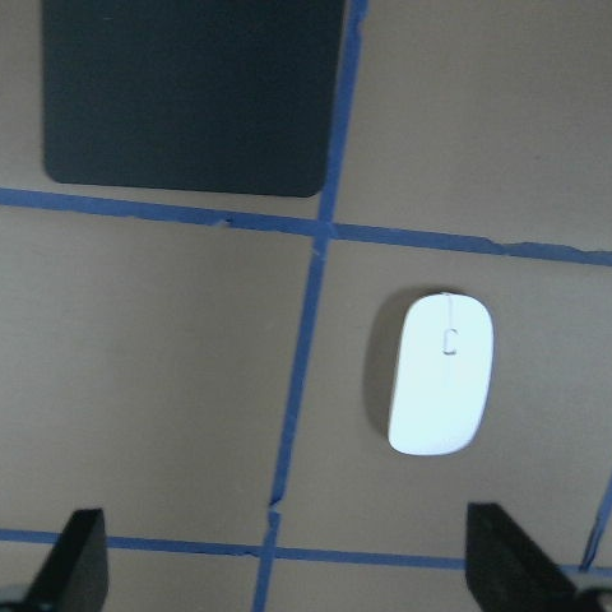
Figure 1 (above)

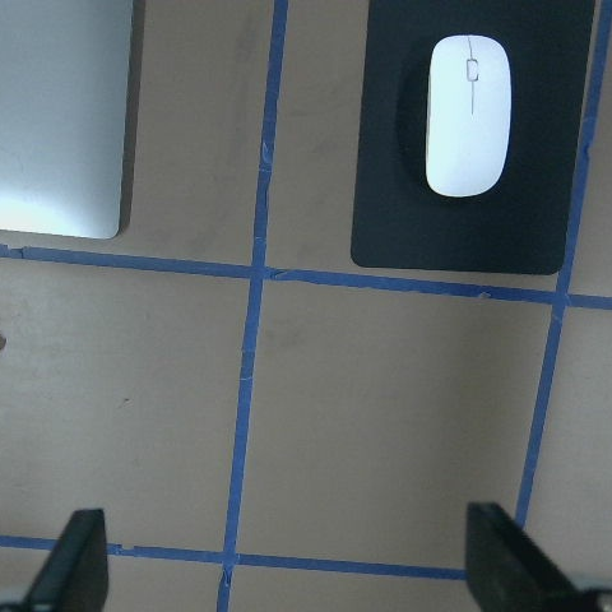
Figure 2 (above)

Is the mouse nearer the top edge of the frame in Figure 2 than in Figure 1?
Yes.
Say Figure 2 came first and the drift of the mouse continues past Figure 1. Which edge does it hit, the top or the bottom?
The bottom.
